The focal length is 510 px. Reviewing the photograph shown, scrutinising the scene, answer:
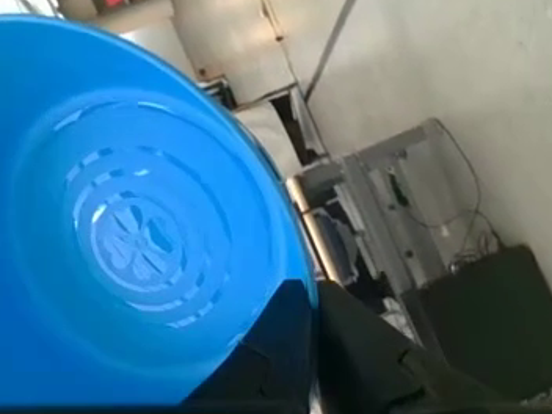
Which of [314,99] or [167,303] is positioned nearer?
[167,303]

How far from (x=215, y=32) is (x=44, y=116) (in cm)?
604.3

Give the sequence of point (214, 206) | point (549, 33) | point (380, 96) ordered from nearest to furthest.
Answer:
point (214, 206) → point (549, 33) → point (380, 96)

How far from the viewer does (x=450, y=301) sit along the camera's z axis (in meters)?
2.181

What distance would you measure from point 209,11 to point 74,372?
19.622ft

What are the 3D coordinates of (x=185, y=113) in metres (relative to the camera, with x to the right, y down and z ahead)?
(-0.024, -0.024, 0.133)

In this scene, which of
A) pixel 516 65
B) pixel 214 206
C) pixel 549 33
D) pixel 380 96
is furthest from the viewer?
pixel 380 96

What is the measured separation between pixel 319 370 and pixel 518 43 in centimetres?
203.0

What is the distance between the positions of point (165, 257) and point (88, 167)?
0.035 m

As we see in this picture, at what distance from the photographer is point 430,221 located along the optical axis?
265.7cm

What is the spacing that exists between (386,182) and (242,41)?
3.462m

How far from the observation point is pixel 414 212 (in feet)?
8.805

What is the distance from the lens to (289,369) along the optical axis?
0.219 ft

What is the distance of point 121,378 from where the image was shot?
0.145 meters

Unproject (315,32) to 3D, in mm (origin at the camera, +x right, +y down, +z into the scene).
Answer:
(291, -1281, 3757)

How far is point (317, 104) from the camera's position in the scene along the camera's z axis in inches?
175.10

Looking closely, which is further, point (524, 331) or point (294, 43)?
point (294, 43)

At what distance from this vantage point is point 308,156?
4.928 meters

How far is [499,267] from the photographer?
2.231 meters

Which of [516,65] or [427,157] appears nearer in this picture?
[516,65]

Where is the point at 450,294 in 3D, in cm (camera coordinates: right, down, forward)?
(75.5, 37.7, 219.5)

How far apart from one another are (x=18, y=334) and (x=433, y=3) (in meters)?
2.401

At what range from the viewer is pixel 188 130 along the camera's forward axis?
0.137 meters
